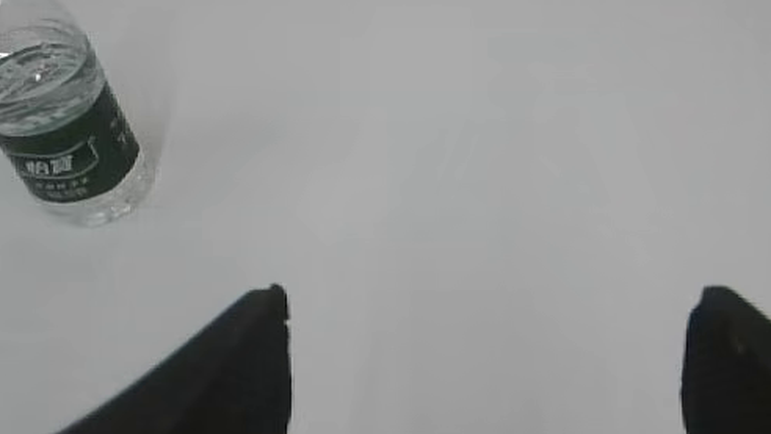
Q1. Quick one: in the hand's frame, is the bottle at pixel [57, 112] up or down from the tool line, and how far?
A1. Down 6.0 cm.

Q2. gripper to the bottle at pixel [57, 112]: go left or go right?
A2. Left.

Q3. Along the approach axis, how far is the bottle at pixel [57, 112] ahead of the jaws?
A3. 24.6 cm.

